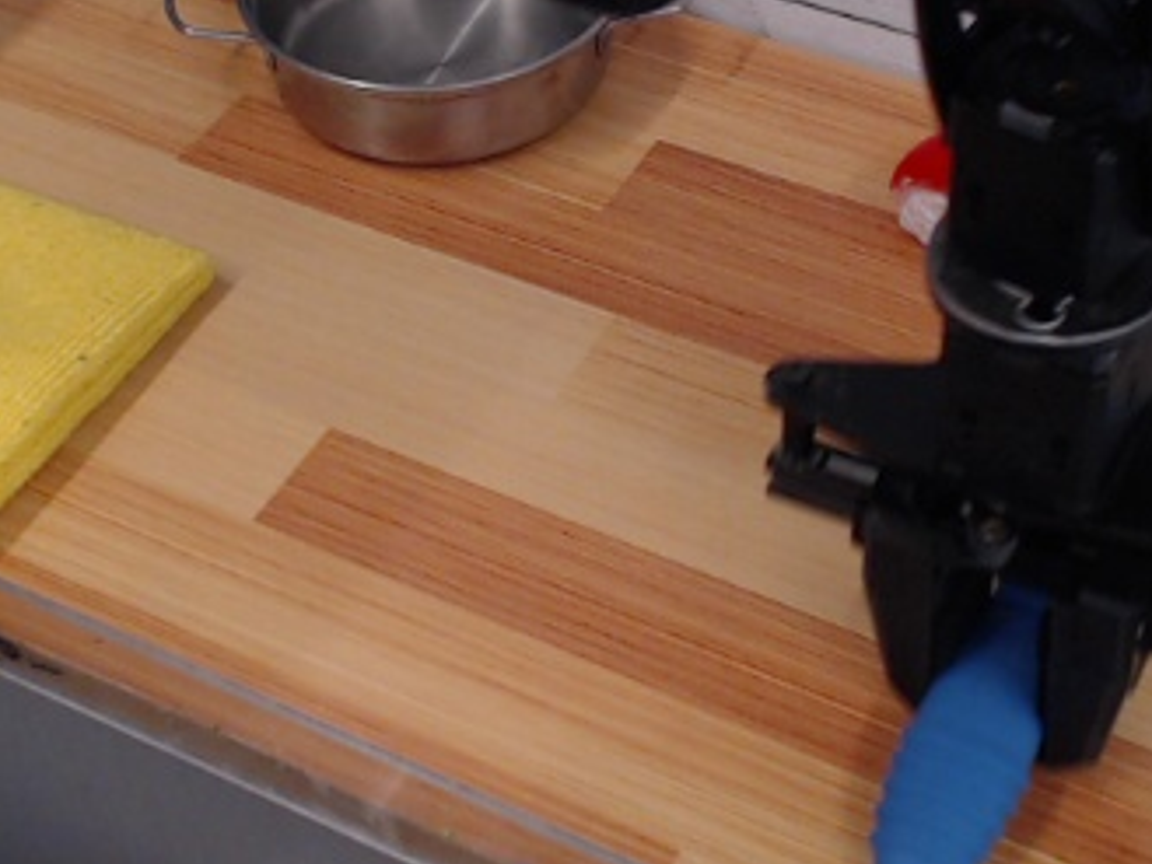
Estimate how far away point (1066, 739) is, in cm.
39.6
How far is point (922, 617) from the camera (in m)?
0.393
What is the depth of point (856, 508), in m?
0.399
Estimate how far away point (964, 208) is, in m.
0.335
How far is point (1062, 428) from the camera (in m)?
0.350
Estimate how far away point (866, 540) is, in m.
0.388
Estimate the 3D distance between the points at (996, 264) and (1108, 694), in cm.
9.1
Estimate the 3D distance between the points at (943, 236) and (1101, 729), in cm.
10.2
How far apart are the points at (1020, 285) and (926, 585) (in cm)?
7.4
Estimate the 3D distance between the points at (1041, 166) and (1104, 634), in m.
0.095
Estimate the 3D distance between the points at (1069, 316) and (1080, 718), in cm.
9.4
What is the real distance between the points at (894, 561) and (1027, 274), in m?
0.075
